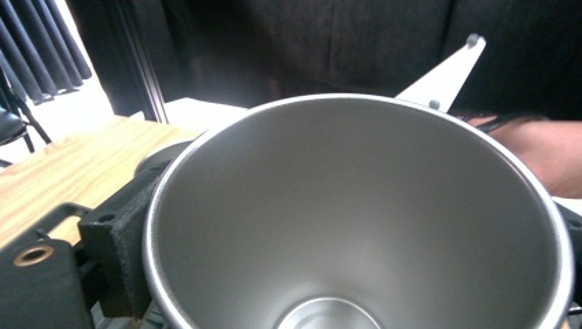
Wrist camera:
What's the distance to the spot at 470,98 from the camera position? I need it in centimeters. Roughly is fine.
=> 105
